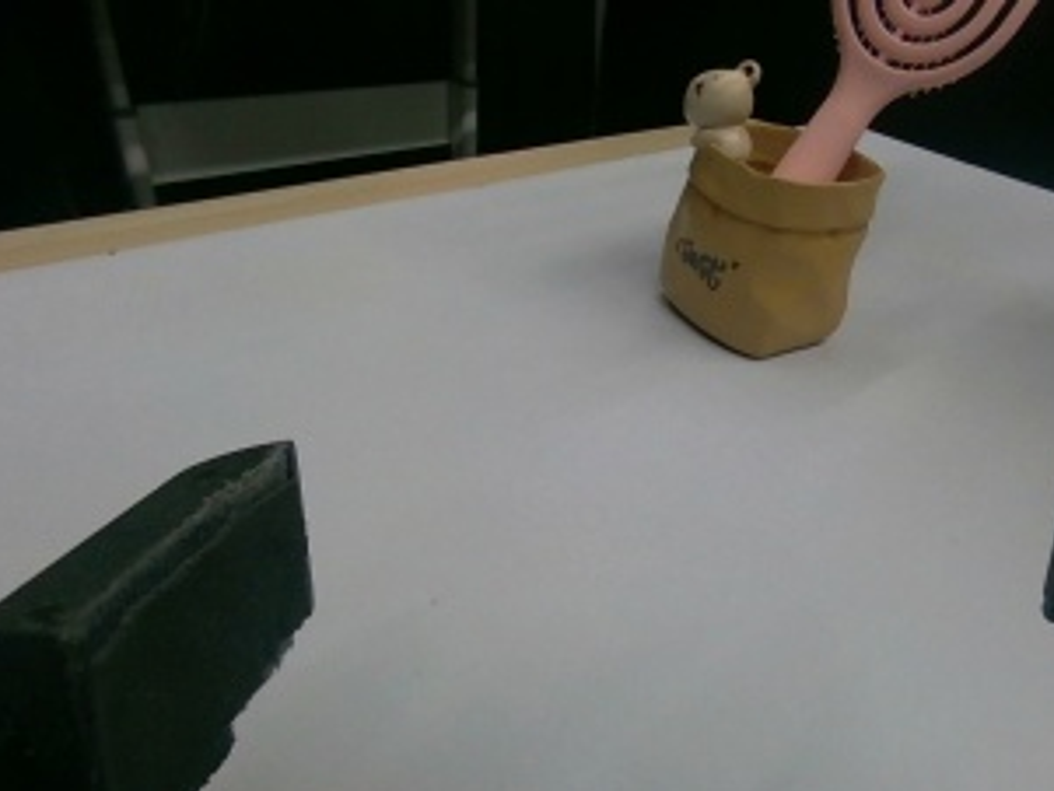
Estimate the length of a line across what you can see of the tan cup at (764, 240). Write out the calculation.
True span ≈ 7.8 cm
Opposite edges: (672, 214), (851, 265)
Apparent span = √((851 − 672)² + (265 − 214)²) = 186 px
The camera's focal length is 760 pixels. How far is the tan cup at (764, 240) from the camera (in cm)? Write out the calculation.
Depth = focal length × true span ÷ apparent span = 760 × 7.8 ÷ 186 = 31.9 cm
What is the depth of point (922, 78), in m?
0.286
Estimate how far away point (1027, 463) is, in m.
0.292
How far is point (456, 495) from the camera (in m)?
0.239
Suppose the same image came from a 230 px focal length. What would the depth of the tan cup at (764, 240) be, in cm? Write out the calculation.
Depth = focal length × true span ÷ apparent span = 230 × 7.8 ÷ 186 = 9.6 cm
